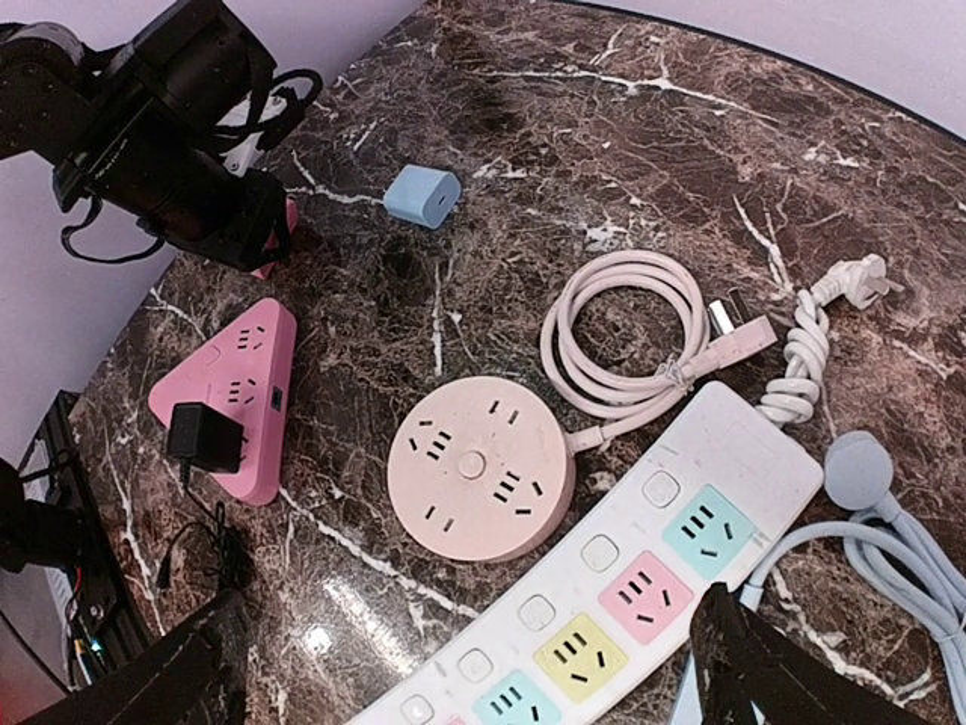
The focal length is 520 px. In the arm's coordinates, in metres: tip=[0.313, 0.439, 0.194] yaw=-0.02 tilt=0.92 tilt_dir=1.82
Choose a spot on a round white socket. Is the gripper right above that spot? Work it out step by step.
Round white socket: pixel (480, 461)
Going straight down, the gripper lands at: (575, 600)
Gap right in the picture: about -0.046 m
Gap up in the picture: about 0.072 m
Picture right, in the arm's axes = (cos(yaw), sin(yaw)) = (cos(-0.02), sin(-0.02)) = (1.000, -0.020)
Picture up, in the arm's axes = (-sin(yaw), cos(yaw)) = (0.020, 1.000)
Move = gap right * picture right + gap up * picture up = -0.046 * (1.000, -0.020) + 0.072 * (0.020, 1.000) = (-0.045, 0.073) m
Target = tip + move = (0.313, 0.439) + (-0.045, 0.073) = (0.268, 0.512) m
Length of the move = sqrt((-0.045)^2 + 0.073^2) = 0.086 m
Lined up (within 0.02 m)? 0.086 >= 0.02, so no
